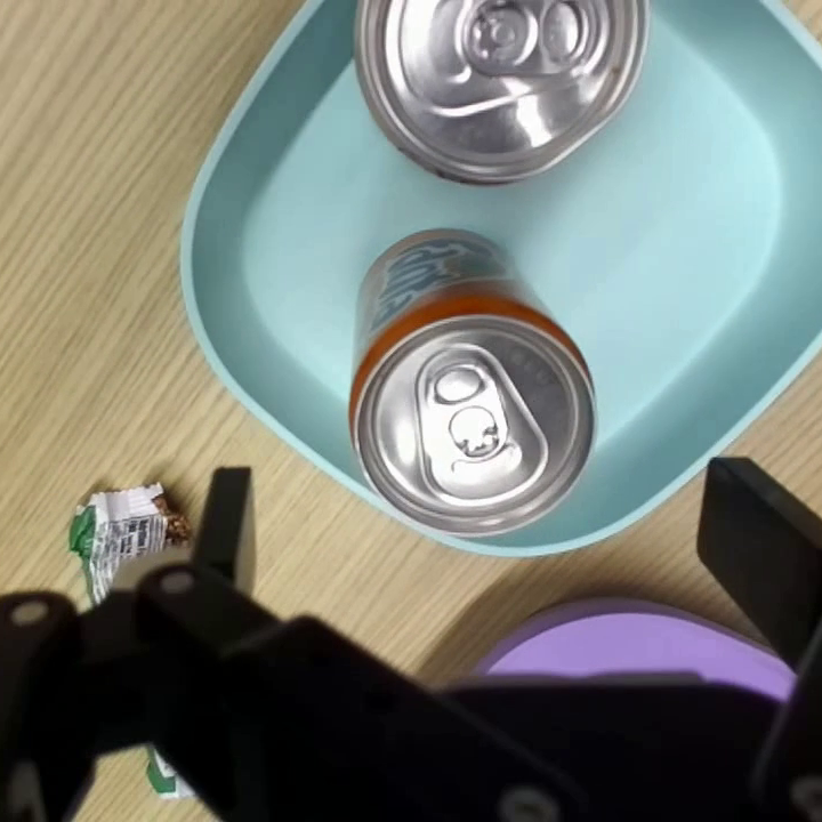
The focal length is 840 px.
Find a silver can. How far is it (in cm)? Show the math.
Position in the image: (499, 78)
Edge pixels: (363, 91), (630, 91)
Apparent span = 630 − 363 = 267 px
True span ≈ 5.2 cm
Depth = focal length × true span / apparent span = 840 × 5.2 / 267 = 16.4 cm
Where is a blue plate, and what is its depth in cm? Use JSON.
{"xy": [692, 238], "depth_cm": 28.2}
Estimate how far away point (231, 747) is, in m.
0.100
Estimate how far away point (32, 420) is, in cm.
31.9
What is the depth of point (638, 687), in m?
0.098
